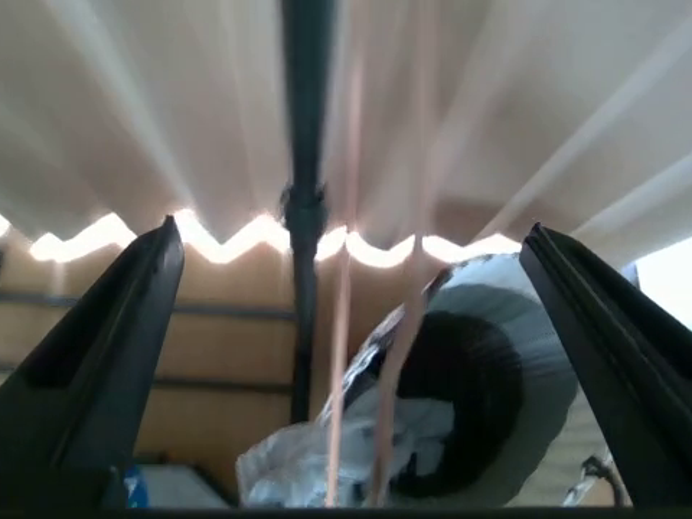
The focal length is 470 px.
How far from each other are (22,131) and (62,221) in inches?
13.77

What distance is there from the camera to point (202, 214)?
0.988m

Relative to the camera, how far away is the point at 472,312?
913 millimetres

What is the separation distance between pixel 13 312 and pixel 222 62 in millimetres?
789

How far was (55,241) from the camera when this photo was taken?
1.001m

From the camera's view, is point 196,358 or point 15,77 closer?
point 15,77

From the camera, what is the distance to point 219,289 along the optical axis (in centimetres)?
104.1

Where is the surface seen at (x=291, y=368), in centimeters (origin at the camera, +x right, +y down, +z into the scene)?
(-12.0, 24.1, 103.0)

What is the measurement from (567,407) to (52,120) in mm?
903

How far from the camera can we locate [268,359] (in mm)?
1028

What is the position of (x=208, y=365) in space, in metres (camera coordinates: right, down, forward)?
(-0.302, 0.232, 1.009)

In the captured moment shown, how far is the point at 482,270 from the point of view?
2.337ft

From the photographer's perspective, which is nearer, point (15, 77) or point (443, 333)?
point (15, 77)

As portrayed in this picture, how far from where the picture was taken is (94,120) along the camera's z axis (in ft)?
2.131

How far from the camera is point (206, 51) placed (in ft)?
1.795

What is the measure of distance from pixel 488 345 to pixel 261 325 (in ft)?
1.579

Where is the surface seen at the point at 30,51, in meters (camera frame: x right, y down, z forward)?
(-0.362, -0.240, 0.515)

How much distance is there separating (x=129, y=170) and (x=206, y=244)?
11.30 inches

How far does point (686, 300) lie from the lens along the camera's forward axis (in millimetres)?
956

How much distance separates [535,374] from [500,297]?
16.5cm

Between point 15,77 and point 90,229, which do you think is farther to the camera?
point 90,229
